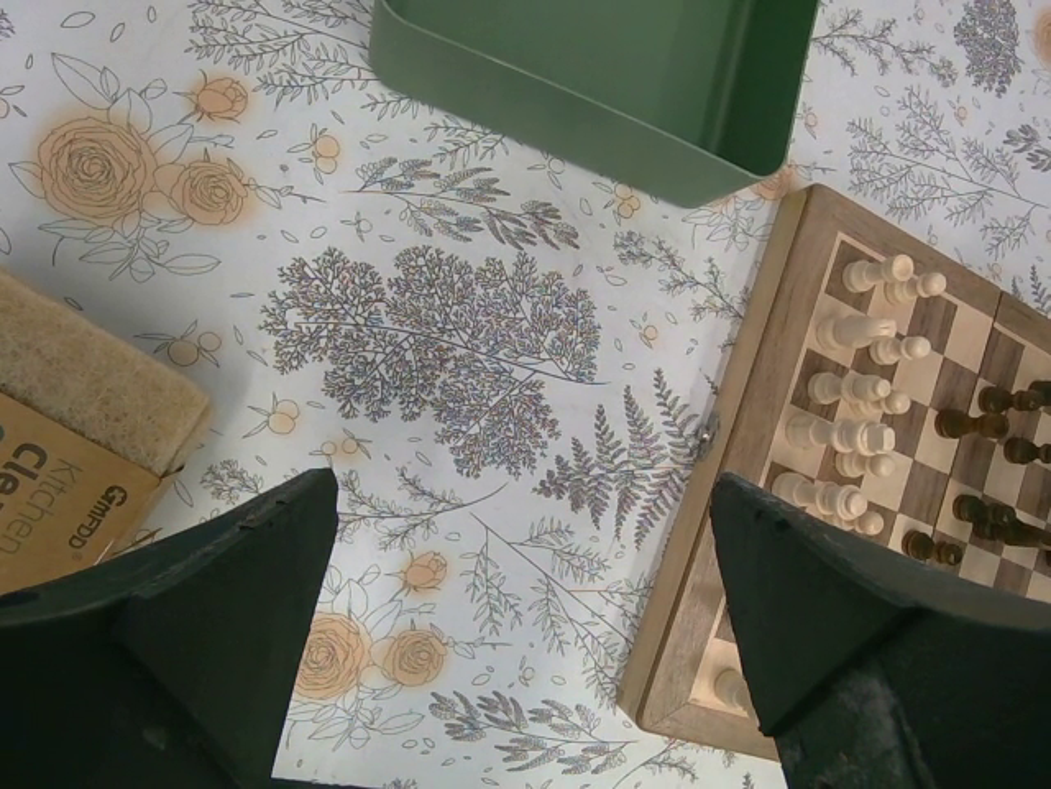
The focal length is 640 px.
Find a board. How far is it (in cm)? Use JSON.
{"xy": [987, 337], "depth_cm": 36.6}
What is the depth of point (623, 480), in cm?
32.2
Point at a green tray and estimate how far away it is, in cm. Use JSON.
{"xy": [669, 97], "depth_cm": 32.5}
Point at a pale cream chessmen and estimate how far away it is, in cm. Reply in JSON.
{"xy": [862, 275], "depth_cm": 32.8}
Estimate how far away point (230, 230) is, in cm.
26.4
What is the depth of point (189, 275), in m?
0.26
